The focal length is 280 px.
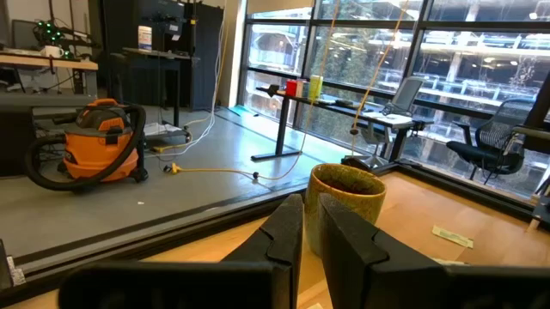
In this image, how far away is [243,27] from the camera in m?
5.023

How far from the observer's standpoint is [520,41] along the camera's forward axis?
103.44 inches

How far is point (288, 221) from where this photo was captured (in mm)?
79

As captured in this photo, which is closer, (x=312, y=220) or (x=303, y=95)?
(x=312, y=220)

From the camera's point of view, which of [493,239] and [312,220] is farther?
[493,239]

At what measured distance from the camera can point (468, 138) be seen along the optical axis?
294.4cm

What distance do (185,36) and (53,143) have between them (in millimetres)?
1871

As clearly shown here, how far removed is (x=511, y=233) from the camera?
0.537m

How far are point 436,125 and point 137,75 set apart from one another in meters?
3.565

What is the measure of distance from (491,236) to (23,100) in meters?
3.120

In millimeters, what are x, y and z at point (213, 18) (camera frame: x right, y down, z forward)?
(-993, -2160, 4291)

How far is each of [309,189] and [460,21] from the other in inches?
137.90

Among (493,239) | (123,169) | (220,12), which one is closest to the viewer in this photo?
(493,239)

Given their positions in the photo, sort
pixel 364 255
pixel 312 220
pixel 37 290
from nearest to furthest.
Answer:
pixel 364 255
pixel 37 290
pixel 312 220

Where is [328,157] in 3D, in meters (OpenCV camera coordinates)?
(0.649, 0.001, 3.534)

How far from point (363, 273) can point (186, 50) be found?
12.104 feet

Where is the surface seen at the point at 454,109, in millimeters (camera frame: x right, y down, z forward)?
(1969, -536, 3074)

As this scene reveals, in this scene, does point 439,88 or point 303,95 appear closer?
point 303,95

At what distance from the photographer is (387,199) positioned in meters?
0.608

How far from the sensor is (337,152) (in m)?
3.812

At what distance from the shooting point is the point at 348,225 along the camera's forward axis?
76 mm

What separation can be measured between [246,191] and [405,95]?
2.058 meters

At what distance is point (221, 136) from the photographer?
13.157 ft
